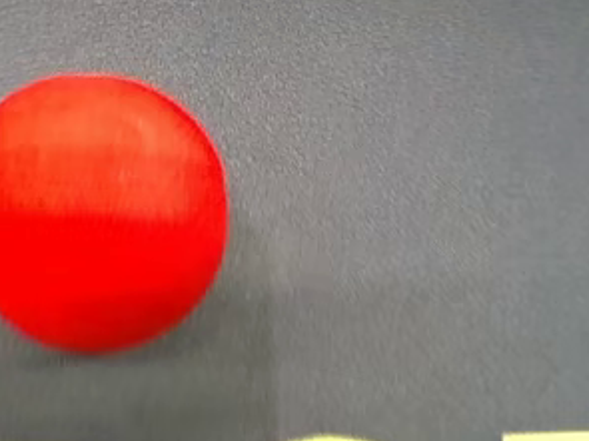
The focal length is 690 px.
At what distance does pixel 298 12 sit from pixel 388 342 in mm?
64

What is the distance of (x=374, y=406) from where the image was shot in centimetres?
12.4

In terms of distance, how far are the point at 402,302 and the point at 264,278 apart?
26 millimetres

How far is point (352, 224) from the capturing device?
0.430 ft

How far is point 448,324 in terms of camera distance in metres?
0.132

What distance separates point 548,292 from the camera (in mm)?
139

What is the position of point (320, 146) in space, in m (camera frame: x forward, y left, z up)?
(0.133, -0.005, 0.014)

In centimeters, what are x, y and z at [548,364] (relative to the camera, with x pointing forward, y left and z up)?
(13.5, -4.6, -2.7)

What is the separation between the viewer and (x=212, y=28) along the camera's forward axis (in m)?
0.132

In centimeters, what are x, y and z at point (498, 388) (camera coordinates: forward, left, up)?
(13.1, -3.6, -3.0)

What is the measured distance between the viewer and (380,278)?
130 millimetres

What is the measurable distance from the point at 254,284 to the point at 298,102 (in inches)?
1.40

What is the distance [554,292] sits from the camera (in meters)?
0.139

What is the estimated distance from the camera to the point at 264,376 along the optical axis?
120 mm

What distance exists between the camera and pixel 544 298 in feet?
0.453

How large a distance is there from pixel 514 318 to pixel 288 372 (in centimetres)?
4.4
